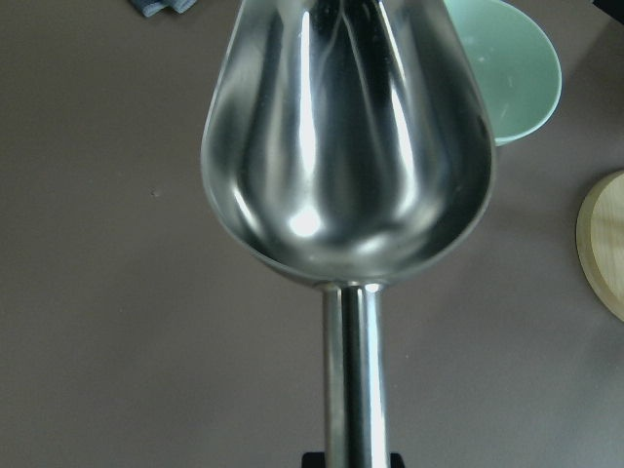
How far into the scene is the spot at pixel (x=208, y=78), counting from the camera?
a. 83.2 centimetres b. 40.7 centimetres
b.
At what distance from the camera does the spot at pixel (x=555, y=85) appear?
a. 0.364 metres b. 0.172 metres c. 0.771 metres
a.
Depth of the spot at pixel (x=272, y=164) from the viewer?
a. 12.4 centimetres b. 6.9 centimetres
a.
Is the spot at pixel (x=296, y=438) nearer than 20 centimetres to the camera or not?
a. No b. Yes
a.
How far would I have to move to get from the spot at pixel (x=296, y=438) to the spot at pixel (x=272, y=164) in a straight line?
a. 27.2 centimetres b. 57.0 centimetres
a.
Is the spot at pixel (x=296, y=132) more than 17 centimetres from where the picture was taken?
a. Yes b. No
b.
